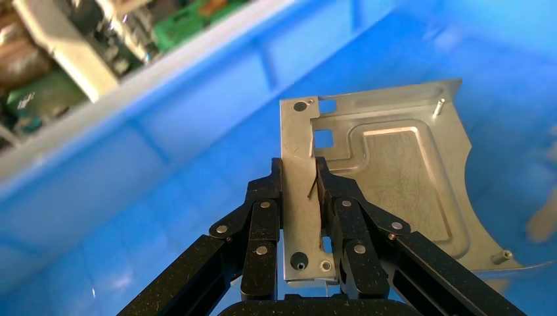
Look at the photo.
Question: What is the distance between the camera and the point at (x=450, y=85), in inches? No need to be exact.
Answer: 8

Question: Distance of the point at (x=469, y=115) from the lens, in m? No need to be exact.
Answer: 0.26

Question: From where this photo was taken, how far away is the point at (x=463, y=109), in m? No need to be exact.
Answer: 0.26

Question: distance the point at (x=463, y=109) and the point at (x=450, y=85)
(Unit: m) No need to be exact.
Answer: 0.09

